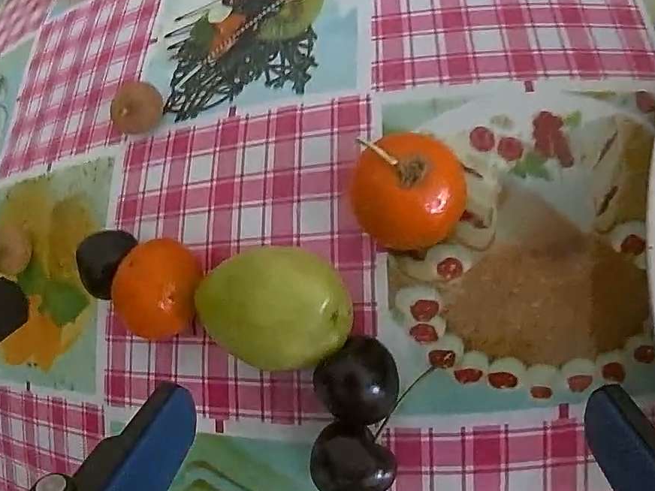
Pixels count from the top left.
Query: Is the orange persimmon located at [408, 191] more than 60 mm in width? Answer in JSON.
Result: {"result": false}
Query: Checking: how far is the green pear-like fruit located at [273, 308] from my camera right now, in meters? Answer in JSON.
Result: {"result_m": 0.127}
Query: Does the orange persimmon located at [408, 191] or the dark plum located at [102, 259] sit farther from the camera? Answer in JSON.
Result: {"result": "dark plum"}
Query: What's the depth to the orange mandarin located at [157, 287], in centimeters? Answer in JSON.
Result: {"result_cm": 14.1}
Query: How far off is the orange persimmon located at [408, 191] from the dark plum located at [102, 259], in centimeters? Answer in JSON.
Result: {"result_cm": 12.3}
